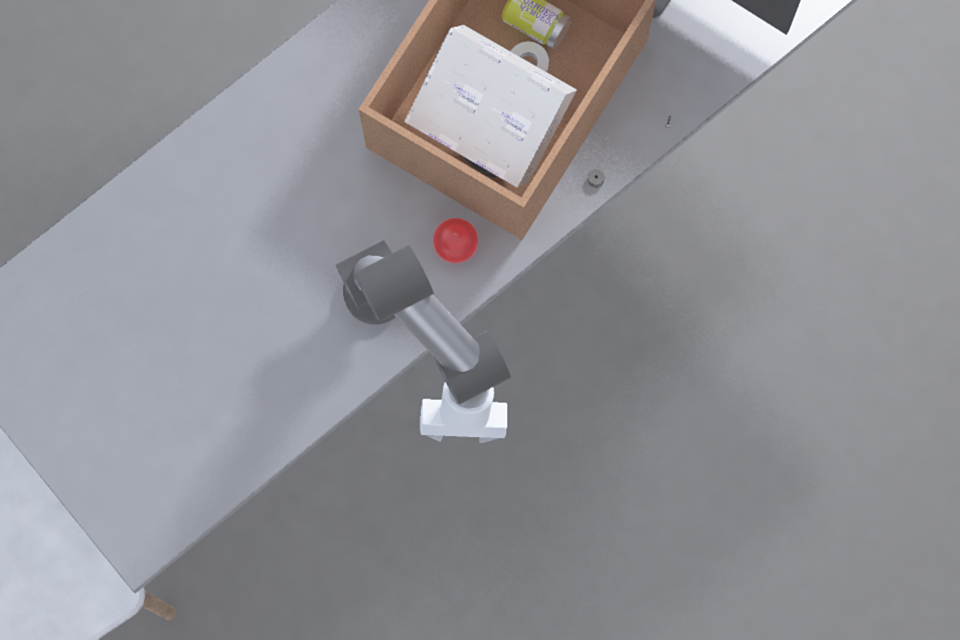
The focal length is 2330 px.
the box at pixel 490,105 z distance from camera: 11.9 feet
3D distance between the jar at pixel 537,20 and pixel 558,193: 0.9 feet
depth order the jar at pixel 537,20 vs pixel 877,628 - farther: pixel 877,628
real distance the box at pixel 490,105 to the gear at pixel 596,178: 0.9 feet
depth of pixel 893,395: 15.2 feet
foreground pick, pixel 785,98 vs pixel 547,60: pixel 547,60
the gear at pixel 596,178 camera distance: 12.5 feet
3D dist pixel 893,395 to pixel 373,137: 4.6 feet
